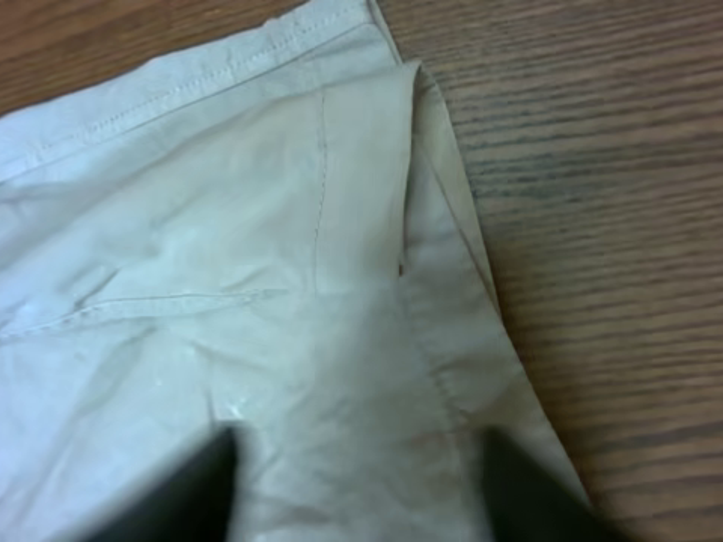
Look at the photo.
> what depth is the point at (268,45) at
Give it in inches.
7in, roughly.
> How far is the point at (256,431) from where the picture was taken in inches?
I'd say 7in.
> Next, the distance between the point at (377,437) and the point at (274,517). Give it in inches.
Estimated: 2in.
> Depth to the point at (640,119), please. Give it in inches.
6in.
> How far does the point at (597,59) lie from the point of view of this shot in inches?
The point at (597,59) sits about 6in away.
